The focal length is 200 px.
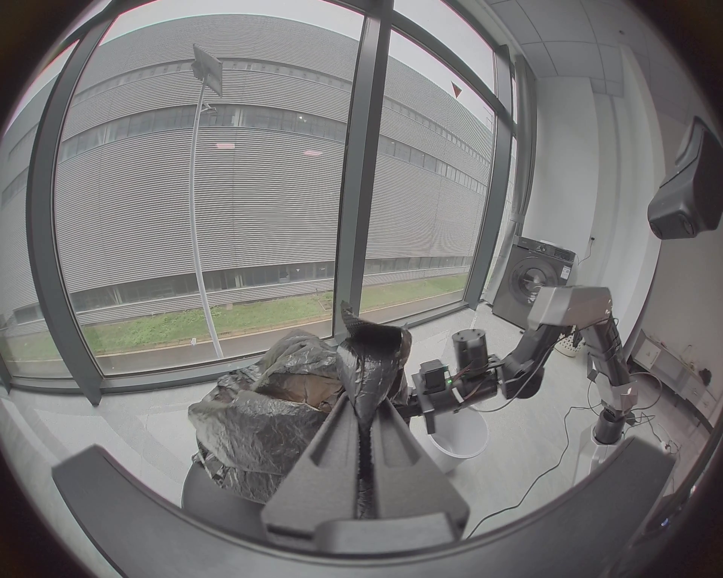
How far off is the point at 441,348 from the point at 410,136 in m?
1.332

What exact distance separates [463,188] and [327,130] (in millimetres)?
1109

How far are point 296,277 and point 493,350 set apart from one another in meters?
1.406

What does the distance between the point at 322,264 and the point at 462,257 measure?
1288 mm

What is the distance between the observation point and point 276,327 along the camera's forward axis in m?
0.946

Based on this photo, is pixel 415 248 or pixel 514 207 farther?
pixel 514 207

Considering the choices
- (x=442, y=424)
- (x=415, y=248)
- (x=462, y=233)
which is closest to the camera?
(x=442, y=424)

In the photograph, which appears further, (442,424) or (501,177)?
(501,177)

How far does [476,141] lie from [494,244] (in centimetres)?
92.8

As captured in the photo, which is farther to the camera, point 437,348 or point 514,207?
point 514,207

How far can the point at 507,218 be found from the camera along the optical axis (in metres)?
1.659

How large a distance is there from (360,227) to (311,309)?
50.1 centimetres

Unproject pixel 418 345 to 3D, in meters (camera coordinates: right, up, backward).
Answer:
(0.375, -0.370, -1.253)

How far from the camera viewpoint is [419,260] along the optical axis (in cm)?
130.1

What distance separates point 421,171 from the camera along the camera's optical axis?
3.384ft

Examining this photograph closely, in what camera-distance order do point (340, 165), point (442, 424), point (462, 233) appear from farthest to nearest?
point (462, 233), point (340, 165), point (442, 424)

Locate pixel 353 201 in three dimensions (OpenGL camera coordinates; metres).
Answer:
(-0.041, 0.388, -0.810)

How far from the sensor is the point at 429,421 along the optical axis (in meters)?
0.239

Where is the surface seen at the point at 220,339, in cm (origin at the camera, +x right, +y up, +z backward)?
(-68.5, -23.7, -79.6)

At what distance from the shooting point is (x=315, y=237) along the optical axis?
88.4cm

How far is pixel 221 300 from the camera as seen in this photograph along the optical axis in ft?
2.447

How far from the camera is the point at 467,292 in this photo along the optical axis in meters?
1.866

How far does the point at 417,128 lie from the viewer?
2.947ft
